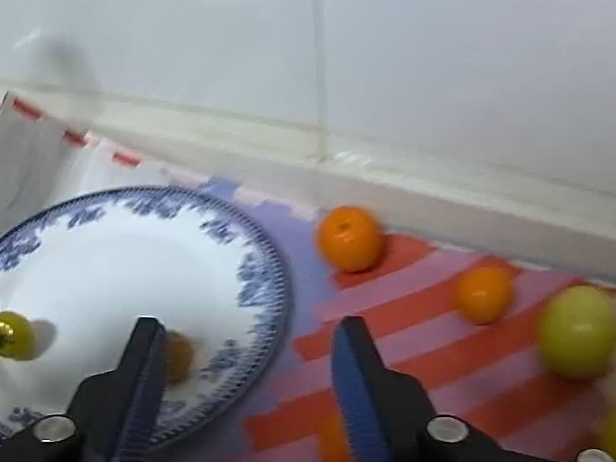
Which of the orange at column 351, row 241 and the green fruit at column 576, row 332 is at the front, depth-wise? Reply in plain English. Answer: Should be the green fruit.
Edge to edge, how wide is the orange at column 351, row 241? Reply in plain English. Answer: It's about 3.8 centimetres across.
